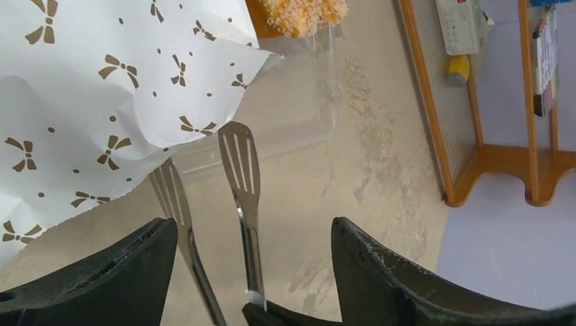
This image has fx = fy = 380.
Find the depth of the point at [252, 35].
About 23.4 cm
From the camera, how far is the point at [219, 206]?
About 38.7 cm
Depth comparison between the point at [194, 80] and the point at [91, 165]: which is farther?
The point at [194, 80]
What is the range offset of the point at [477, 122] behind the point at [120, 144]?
About 66.4 cm
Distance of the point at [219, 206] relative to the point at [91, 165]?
About 23.0 cm
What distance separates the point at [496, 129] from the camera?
About 83.9 cm
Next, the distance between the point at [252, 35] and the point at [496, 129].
About 76.8 cm
